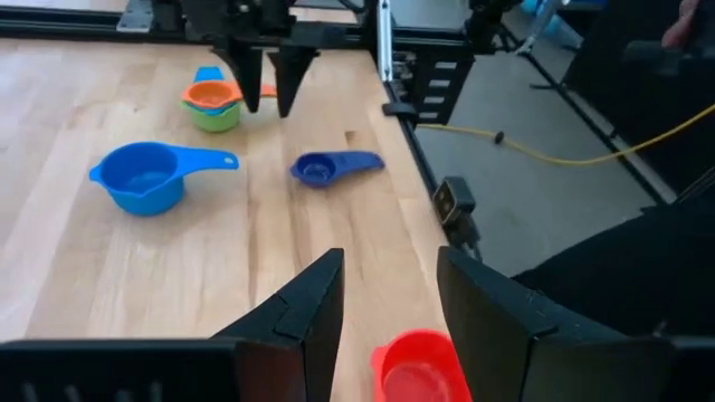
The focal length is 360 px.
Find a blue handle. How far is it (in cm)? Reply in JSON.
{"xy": [197, 160], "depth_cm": 40.3}
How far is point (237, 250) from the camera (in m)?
0.39
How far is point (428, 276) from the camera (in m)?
0.40
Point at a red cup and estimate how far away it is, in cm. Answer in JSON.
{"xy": [416, 366], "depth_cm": 33.0}
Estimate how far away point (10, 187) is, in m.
0.40
